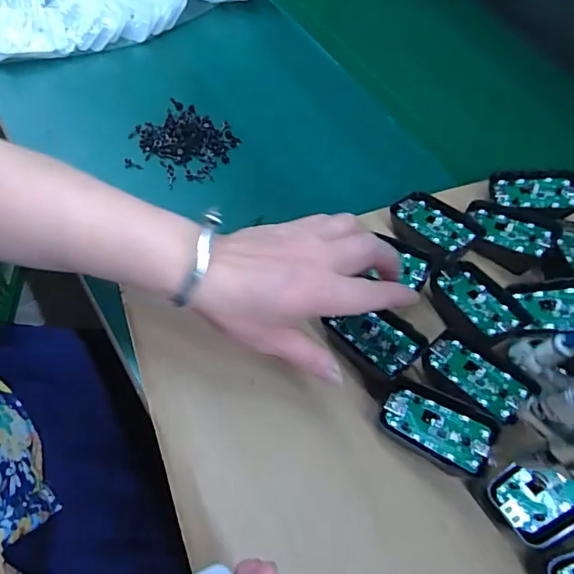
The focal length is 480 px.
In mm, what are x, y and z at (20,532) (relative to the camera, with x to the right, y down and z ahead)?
(-184, 167, 320)

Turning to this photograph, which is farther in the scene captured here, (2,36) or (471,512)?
(2,36)

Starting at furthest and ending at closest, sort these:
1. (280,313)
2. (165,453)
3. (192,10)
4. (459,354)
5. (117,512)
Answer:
(192,10), (117,512), (459,354), (165,453), (280,313)

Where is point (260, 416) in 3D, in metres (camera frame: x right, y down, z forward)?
(-0.021, 0.091, 0.353)

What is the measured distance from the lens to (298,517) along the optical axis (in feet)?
1.088

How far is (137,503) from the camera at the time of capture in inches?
19.40

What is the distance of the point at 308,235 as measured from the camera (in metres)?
0.295

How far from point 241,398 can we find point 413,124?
13.18 inches

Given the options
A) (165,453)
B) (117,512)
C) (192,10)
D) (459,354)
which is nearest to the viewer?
(165,453)

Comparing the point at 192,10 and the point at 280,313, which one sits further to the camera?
the point at 192,10

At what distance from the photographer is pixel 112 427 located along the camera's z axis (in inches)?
19.62

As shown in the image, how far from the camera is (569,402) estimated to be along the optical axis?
0.223 meters

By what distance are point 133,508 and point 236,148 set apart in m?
0.374

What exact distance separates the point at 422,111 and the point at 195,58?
0.252m

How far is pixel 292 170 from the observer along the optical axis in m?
0.460

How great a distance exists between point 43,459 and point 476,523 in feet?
1.064

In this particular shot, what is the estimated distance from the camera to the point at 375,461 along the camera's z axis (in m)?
0.355

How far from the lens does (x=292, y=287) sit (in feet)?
0.901

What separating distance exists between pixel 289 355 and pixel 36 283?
3.234 ft

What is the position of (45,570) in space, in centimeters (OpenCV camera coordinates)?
(-17.0, 19.6, 33.1)

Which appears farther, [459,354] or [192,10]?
[192,10]

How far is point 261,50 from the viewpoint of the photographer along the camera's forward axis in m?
0.520

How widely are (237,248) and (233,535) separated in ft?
0.601
